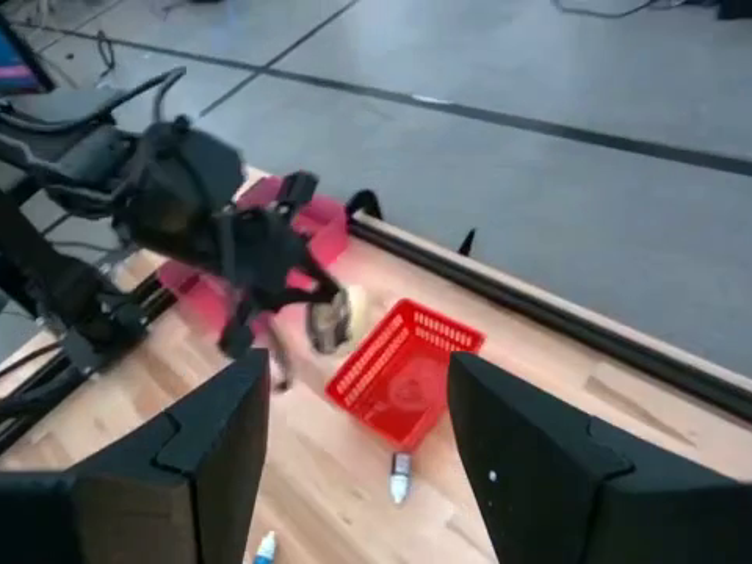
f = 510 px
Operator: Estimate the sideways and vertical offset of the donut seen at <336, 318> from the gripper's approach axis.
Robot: Right 12 mm, then down 156 mm
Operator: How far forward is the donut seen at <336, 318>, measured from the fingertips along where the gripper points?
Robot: Approximately 375 mm
